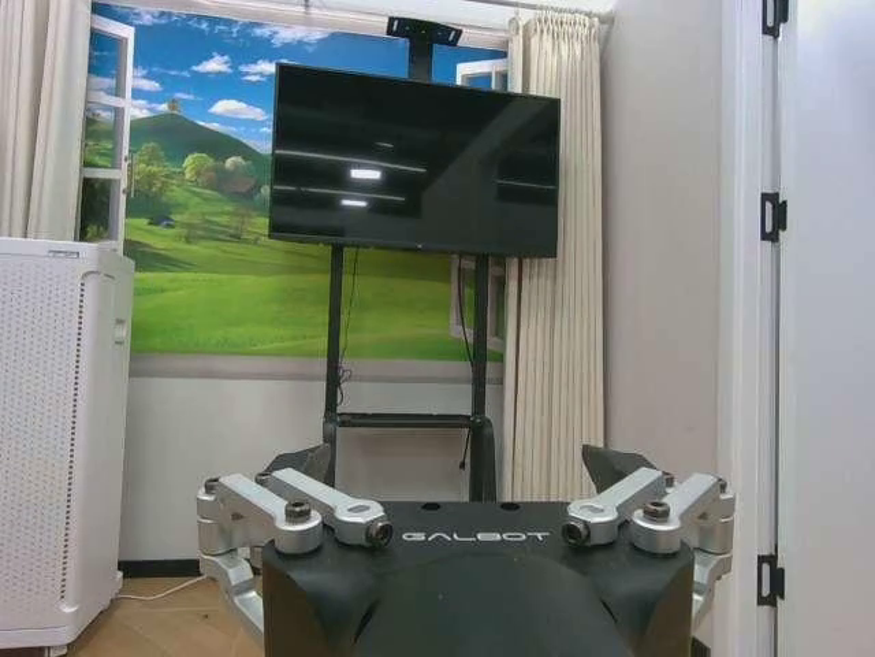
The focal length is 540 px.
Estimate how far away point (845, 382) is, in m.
1.32
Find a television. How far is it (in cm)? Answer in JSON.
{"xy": [413, 162], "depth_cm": 174.9}
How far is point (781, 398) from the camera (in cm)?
132.7
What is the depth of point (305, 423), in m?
1.93
